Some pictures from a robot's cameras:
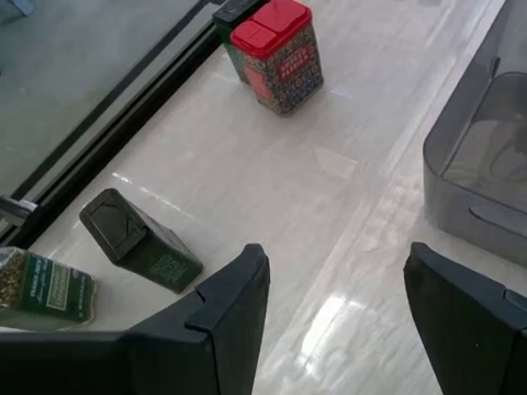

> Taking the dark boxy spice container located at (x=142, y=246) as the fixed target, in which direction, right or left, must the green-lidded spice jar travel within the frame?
Right.
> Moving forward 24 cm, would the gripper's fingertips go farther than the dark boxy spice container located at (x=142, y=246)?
Yes.
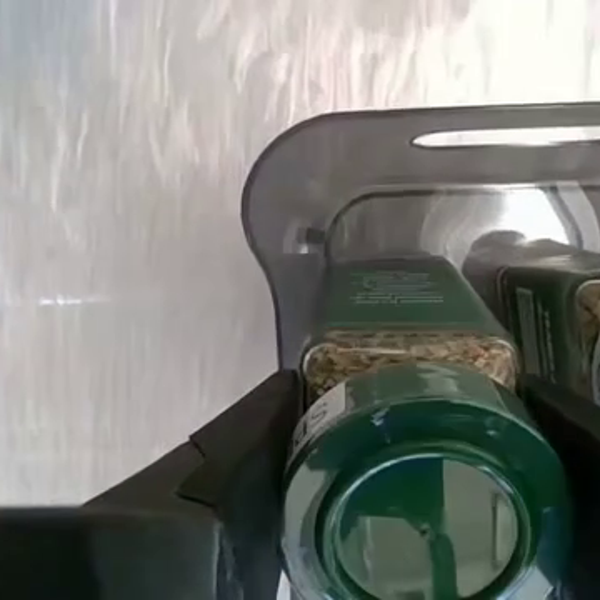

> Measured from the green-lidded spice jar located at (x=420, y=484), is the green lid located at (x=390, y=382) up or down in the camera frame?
Up.
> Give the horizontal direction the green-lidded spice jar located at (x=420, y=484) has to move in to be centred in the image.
Left.
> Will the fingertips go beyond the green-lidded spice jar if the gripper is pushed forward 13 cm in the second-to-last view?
Yes.
